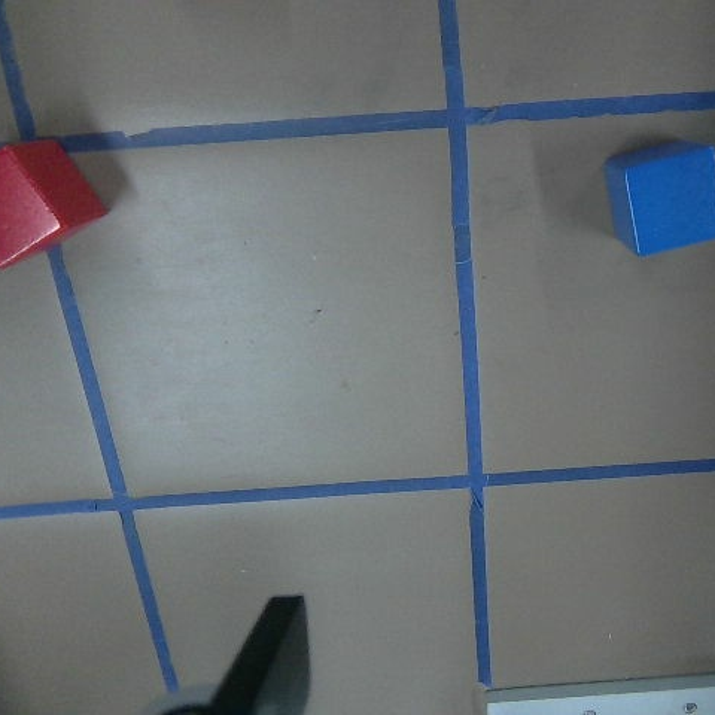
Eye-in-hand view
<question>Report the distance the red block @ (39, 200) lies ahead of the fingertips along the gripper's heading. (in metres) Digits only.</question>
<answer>0.213</answer>
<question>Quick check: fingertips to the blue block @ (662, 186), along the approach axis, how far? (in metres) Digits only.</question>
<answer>0.220</answer>
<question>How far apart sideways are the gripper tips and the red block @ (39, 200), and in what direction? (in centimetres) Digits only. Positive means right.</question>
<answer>-23.3</answer>
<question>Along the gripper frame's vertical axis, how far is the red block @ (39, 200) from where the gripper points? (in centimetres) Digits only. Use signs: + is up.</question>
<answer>11.7</answer>
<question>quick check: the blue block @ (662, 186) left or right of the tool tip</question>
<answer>right</answer>
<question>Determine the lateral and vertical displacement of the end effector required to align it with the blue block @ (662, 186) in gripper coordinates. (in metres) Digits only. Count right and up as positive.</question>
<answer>(0.093, 0.124)</answer>
